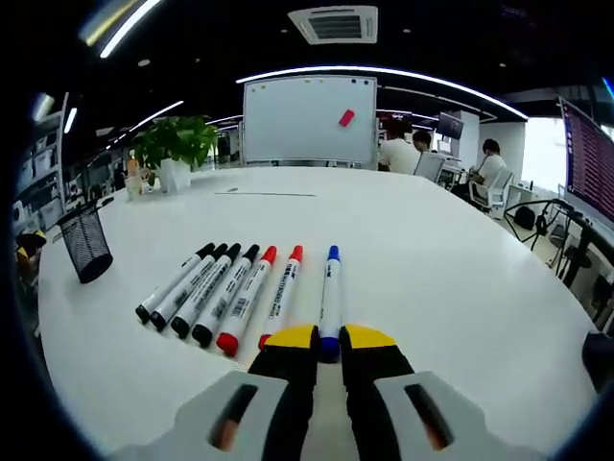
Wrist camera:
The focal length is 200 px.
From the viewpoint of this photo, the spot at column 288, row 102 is 110.0 centimeters away.
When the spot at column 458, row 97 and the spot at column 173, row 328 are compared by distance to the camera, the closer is the spot at column 173, row 328.
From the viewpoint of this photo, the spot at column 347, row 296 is 16.6 centimeters away.
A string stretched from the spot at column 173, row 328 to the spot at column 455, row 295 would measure 24.4 centimeters.
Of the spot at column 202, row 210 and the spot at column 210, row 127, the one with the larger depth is the spot at column 210, row 127.
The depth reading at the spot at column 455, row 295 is 15.7 centimeters.
